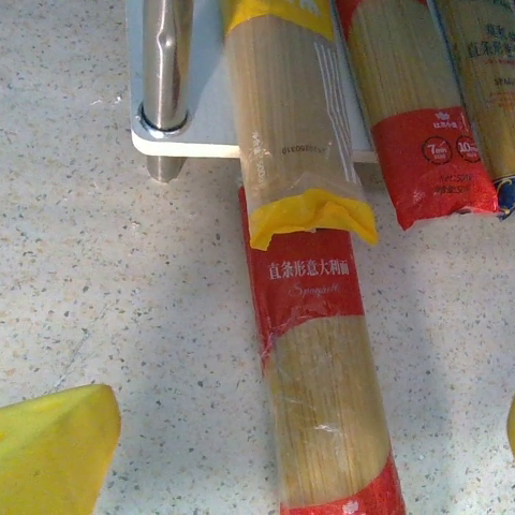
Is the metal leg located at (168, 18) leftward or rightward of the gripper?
The side of the gripper that the metal leg located at (168, 18) is on is the left.
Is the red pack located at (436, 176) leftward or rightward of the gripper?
The side of the gripper that the red pack located at (436, 176) is on is the right.
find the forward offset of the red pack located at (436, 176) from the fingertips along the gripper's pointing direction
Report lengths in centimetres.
Only counting the approach direction, the red pack located at (436, 176) is forward of the fingertip plane by 19.8 cm.
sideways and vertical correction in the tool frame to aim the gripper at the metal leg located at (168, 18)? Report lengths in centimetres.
The alignment correction needed for the metal leg located at (168, 18) in the gripper's own frame is 6.3 cm left and 8.3 cm up.
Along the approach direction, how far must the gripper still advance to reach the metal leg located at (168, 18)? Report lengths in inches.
Along the tool axis, the metal leg located at (168, 18) sits beyond the tool tip by 5.4 in.
